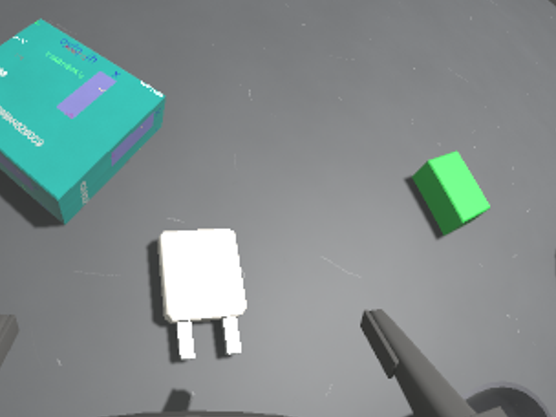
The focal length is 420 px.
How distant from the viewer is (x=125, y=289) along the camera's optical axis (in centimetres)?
19.5

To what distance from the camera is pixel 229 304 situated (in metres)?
0.196

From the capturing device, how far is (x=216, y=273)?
20.0 cm

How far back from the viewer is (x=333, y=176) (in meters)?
0.267

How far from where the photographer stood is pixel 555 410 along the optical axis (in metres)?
0.241

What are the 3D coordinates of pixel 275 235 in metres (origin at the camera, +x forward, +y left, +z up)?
(0.235, 0.001, -0.015)

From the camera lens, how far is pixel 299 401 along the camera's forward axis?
19.8cm

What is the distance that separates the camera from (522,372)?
24.6cm

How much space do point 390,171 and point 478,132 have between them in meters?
0.120

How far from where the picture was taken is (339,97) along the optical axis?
30.3cm

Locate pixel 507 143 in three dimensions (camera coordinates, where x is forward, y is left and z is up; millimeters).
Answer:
(349, -214, 50)

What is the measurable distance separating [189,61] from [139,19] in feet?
0.188
